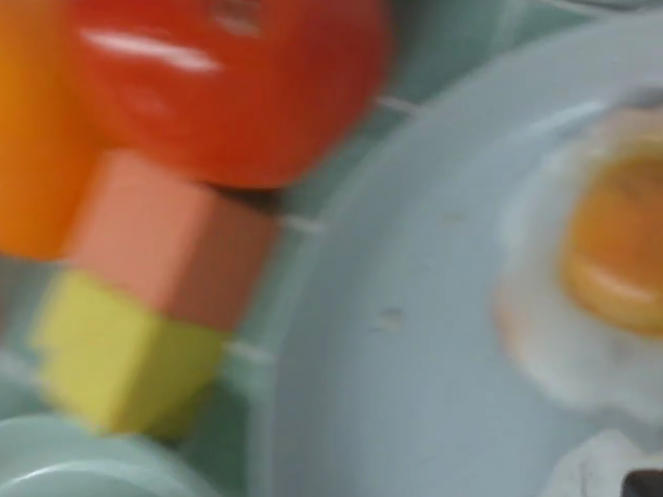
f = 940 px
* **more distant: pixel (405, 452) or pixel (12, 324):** pixel (12, 324)
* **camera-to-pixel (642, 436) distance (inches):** 8.2
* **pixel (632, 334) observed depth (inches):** 8.1
